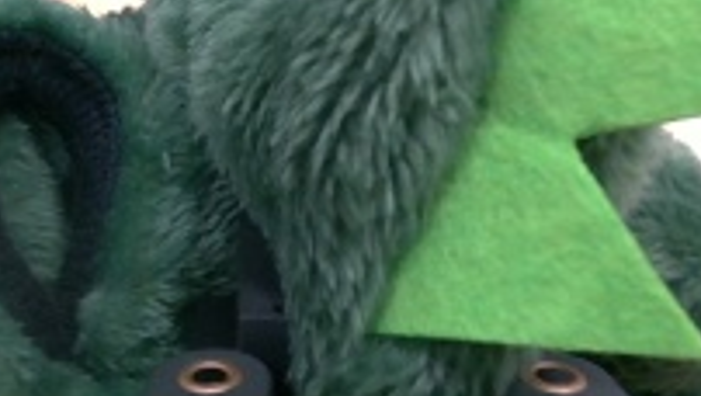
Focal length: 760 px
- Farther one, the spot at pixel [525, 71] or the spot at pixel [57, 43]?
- The spot at pixel [57, 43] is more distant.
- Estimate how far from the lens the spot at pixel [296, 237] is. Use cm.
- Approximately 7.7 cm.
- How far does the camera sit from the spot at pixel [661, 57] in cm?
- Maybe 6.9 cm.
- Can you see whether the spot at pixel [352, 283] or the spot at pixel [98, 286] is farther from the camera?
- It's the spot at pixel [98, 286].
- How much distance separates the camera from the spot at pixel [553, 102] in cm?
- Around 7.1 cm.
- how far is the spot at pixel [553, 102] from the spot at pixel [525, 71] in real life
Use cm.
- Somewhere around 0.4 cm.
